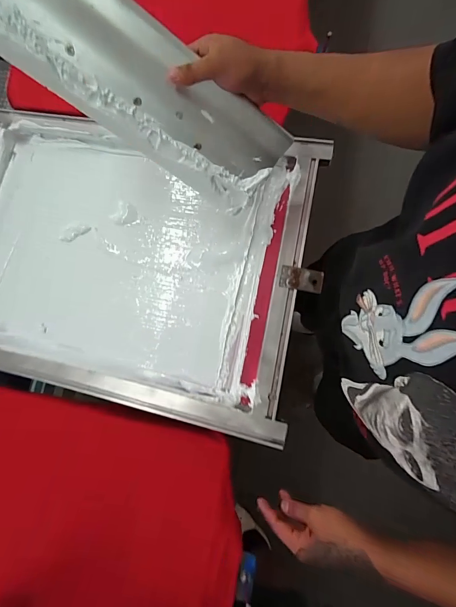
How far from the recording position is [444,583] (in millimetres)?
408

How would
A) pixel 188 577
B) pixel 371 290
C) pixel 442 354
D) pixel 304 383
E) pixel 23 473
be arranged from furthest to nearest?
1. pixel 304 383
2. pixel 23 473
3. pixel 188 577
4. pixel 371 290
5. pixel 442 354

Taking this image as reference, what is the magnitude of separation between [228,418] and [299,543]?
0.18 m

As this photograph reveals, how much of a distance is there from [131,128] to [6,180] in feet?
1.26

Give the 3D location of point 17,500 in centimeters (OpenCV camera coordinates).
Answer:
(-47.4, 43.5, 72.6)

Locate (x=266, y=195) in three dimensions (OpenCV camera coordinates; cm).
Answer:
(7.1, -21.2, 63.2)

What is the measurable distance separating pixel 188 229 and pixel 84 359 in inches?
12.03

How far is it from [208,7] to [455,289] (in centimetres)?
97.7

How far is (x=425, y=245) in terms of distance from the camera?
0.863 feet

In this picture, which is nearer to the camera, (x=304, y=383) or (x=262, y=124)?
(x=262, y=124)

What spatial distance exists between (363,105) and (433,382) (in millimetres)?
324

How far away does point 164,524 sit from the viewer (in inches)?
29.55

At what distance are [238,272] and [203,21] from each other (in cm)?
76.3

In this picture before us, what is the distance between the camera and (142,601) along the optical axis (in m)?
0.63

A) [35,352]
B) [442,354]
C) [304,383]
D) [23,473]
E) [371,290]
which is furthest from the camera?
[304,383]

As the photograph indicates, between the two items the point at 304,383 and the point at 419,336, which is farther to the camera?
the point at 304,383

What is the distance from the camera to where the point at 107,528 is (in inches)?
28.55

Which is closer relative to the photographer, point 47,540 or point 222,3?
point 47,540

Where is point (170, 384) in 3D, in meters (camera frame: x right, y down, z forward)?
(-0.103, 0.137, 0.578)

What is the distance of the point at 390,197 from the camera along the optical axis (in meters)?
0.97

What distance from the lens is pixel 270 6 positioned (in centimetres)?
80.5

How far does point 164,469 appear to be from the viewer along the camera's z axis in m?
0.85

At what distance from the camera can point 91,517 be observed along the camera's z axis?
73.6 centimetres
